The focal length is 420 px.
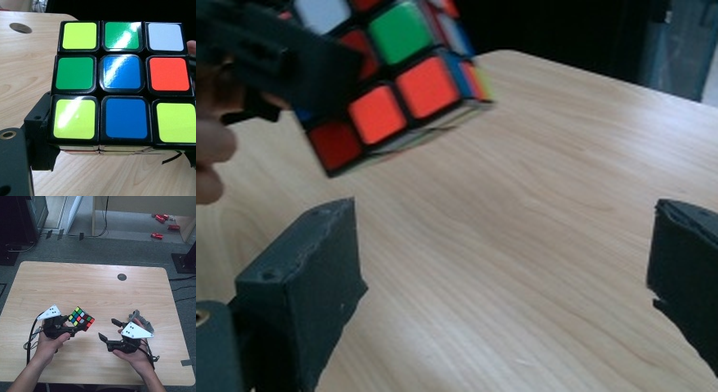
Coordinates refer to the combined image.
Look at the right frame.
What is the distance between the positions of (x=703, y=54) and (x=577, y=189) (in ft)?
5.62

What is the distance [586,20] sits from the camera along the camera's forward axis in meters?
1.28

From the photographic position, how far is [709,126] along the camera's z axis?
41.3cm

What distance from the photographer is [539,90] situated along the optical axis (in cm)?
52.0

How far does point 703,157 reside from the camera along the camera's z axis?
36.5 cm

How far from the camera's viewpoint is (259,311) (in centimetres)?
6.7

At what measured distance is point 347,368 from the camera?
0.698 feet

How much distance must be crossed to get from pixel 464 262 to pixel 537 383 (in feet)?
0.30

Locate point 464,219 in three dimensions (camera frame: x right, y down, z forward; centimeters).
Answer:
(0.6, 1.7, 31.0)

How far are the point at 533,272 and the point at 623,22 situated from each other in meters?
1.23

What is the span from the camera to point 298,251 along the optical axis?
75 mm

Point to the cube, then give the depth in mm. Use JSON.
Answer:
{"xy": [386, 60], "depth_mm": 131}

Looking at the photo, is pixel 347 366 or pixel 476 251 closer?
pixel 347 366

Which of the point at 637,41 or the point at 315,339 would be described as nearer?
the point at 315,339

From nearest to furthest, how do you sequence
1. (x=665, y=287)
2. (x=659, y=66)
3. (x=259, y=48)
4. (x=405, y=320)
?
(x=665, y=287) → (x=259, y=48) → (x=405, y=320) → (x=659, y=66)

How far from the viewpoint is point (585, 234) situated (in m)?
0.29

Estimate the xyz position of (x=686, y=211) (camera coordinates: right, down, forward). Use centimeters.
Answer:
(4.9, 0.3, 8.7)

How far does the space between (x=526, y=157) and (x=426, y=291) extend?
0.582 ft
